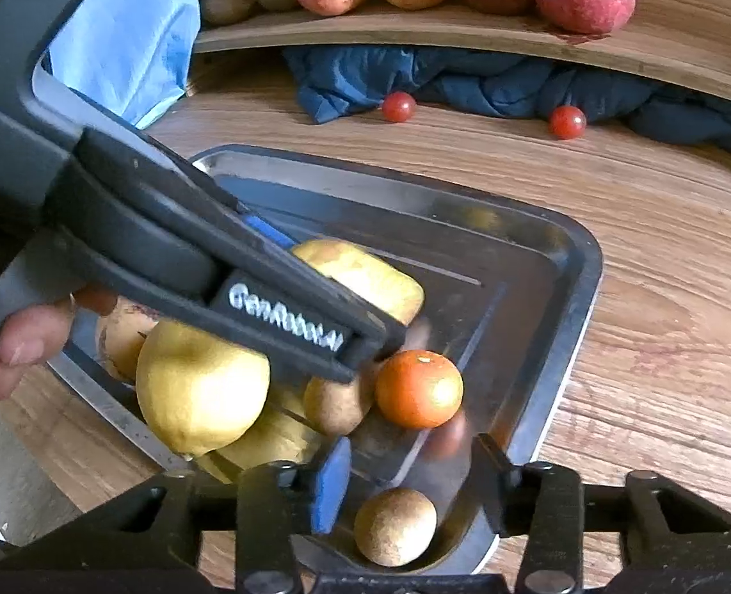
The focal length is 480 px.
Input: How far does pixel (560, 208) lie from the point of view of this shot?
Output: 10.2 inches
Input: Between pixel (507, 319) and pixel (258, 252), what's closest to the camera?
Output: pixel (258, 252)
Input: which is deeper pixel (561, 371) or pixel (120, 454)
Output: pixel (120, 454)
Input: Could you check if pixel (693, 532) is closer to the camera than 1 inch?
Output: no
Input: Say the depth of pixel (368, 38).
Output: 13.2 inches
